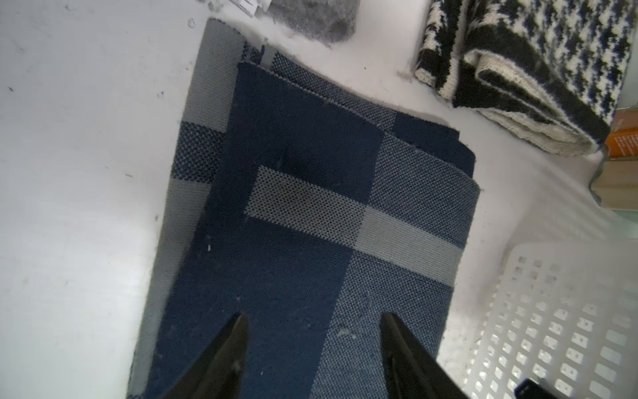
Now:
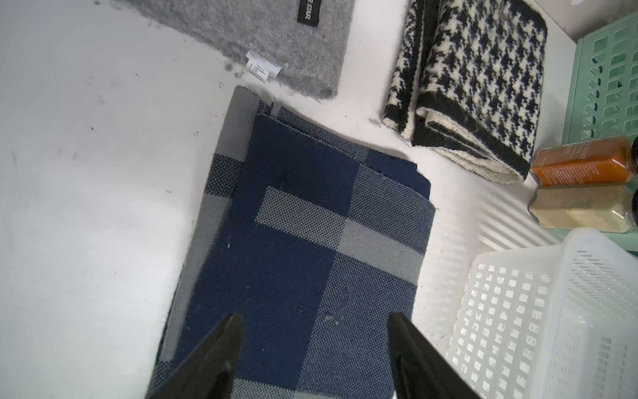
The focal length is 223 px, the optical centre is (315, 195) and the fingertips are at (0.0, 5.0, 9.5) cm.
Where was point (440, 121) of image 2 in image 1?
[499, 69]
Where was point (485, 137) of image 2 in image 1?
[560, 92]
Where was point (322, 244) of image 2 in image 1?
[335, 241]
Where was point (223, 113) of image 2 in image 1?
[191, 62]
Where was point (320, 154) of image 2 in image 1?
[331, 120]
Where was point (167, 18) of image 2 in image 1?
out of view
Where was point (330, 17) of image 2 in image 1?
out of view
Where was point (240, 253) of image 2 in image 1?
[225, 256]
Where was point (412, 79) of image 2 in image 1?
[458, 13]
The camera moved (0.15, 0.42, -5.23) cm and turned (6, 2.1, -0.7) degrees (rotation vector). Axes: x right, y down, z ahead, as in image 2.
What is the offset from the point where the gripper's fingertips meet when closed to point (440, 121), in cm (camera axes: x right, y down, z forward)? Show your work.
Same point in image 1: (499, 69)
Lens distortion: small
Corrected for the turn = (499, 69) rotated by (-6, -2.1, 0.7) degrees = (478, 103)
Disparity in x = 478 - 440 = 38 px
Pixels from centre = 478 - 315 = 163 px
Depth = (focal length * move right - pixels from centre * move ahead) / disparity = (223 * 0.15 - 163 * (-5.23)) / 38 = (33.45 - (-852.49)) / 38 = 885.94 / 38 = 23.3 cm
Right of the camera: about 13.0 cm
Down from the camera: about -7.2 cm
Offset = (right, down, depth) - fingertips = (13.0, -7.2, 23.3) - (0.0, 5.0, 9.5) = (13.0, -12.2, 13.8) cm
Would the fingertips close on that exact spot? no
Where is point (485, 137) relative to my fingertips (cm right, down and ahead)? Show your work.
Same point in image 1: (560, 92)
Lens distortion: small
Corrected for the turn = (560, 92) rotated by (-6, -2.1, 0.7) degrees = (535, 125)
Disparity in x = 535 - 485 = 50 px
Pixels from centre = 535 - 315 = 220 px
Depth = (focal length * move right - pixels from centre * move ahead) / disparity = (223 * 0.15 - 220 * (-5.23)) / 50 = (33.45 - (-1150.6)) / 50 = 1184.05 / 50 = 23.7 cm
Right of the camera: about 18.1 cm
Down from the camera: about -5.7 cm
Offset = (right, down, depth) - fingertips = (18.1, -5.7, 23.7) - (0.0, 5.0, 9.5) = (18.1, -10.7, 14.2) cm
Would the fingertips close on that exact spot? no
